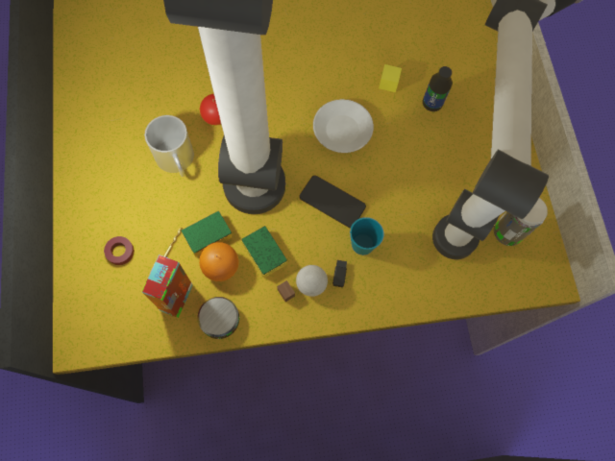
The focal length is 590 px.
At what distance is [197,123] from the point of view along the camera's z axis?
4.650 ft

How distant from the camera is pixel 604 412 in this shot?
6.557 ft

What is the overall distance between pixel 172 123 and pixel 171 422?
1079mm

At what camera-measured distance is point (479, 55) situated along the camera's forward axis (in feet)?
4.939

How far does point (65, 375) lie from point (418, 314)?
0.774m

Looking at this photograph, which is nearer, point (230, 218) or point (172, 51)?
point (230, 218)

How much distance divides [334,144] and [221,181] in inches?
12.31

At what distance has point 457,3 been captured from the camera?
61.36 inches

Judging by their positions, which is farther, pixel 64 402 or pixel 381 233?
pixel 64 402

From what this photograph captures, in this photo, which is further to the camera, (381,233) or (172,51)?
(172,51)

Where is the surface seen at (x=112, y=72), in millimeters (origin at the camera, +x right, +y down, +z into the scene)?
(-479, -389, 1458)

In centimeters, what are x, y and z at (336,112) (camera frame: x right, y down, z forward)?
(7.1, -28.4, 142.9)

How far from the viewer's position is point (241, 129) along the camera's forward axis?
3.337 ft

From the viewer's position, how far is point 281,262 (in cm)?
127.2

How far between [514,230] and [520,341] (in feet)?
3.152

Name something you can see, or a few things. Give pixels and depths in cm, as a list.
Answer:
- plug (339, 274): 128.5 cm
- block (390, 78): 142.5 cm
- sponge (264, 252): 127.9 cm

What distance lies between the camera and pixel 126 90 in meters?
1.442

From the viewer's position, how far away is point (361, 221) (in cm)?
127.3
